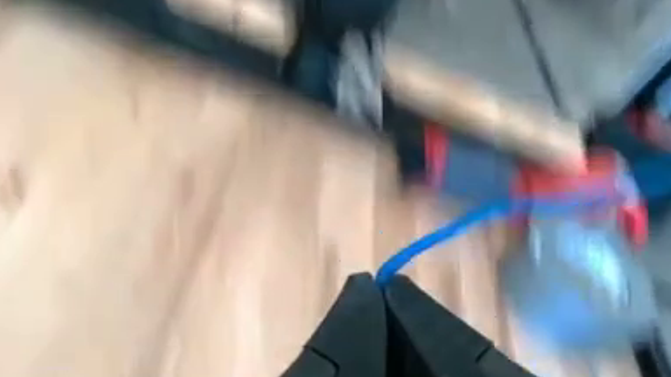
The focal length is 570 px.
Input: Can you tell how far the point at (x=243, y=205) is from the camera?
a: 45.2 cm
b: 71.0 cm
Output: a
Input: how far away is the point at (x=504, y=358) from the camera in this shot
a: 11.1 cm
b: 7.1 cm
Output: b
Input: How much extra depth does the point at (x=455, y=149) have over the point at (x=187, y=323)?
a: 30.1 cm
b: 17.8 cm
c: 50.9 cm
d: 10.5 cm
Output: b
Input: what is distance of the point at (x=427, y=6) to the camera
a: 317.6 cm
b: 89.9 cm
c: 47.8 cm
d: 169.0 cm
Output: a
Input: The point at (x=528, y=180) is how far from the camera?
a: 99.4 cm
b: 59.1 cm
Output: b
